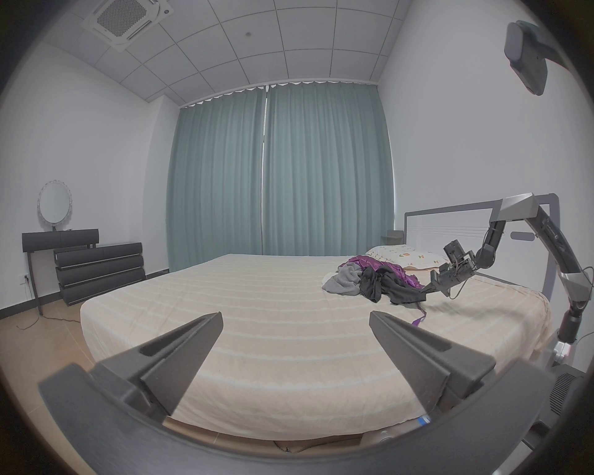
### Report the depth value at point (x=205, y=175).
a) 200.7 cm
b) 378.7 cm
a)

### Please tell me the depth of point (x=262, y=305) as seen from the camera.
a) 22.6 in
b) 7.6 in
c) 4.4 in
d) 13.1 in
a)

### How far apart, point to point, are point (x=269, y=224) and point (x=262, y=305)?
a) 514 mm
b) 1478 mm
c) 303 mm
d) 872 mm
b)

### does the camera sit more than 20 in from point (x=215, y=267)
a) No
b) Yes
b)

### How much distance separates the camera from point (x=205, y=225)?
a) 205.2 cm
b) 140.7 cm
a)

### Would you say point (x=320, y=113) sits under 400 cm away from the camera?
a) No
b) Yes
b)

